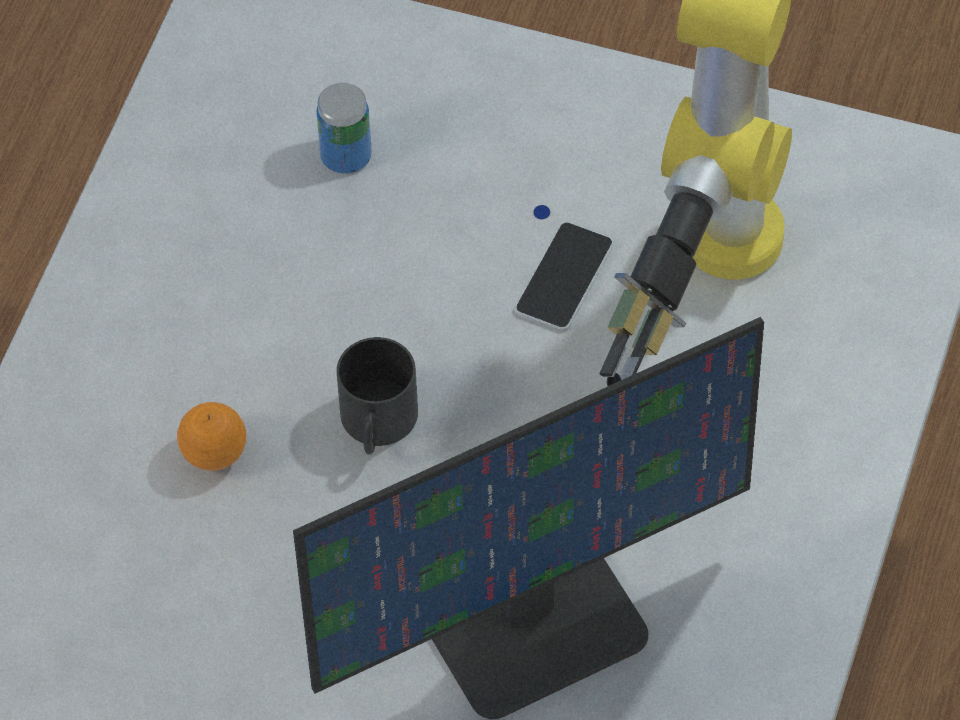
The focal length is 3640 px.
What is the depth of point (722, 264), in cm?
434.2
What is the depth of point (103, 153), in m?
4.488
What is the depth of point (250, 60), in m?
4.564
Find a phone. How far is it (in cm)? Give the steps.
Position in the image: (564, 276)
Opposite edges: (539, 263), (589, 290)
Size in pixels = sqrt((589 - 539)^2 + (290 - 263)^2) = 57 px
Actual size ≈ 7.0 cm
Depth = focal length * actual size / size in pixels = 3640 * 7.0 / 57 = 447.0 cm
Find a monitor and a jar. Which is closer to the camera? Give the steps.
Monitor: at (531, 533), depth ≈ 392.5 cm
Jar: at (344, 128), depth ≈ 438.6 cm
Compare the depths: 392.5 < 438.6
Closer: monitor
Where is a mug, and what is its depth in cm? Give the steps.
Position in the image: (377, 392)
Opposite edges: (372, 337), (382, 445)
Size in pixels = sqrt((382 - 372)^2 + (445 - 337)^2) = 108 px
Actual size ≈ 12.6 cm
Depth = focal length * actual size / size in pixels = 3640 * 12.6 / 108 = 424.7 cm
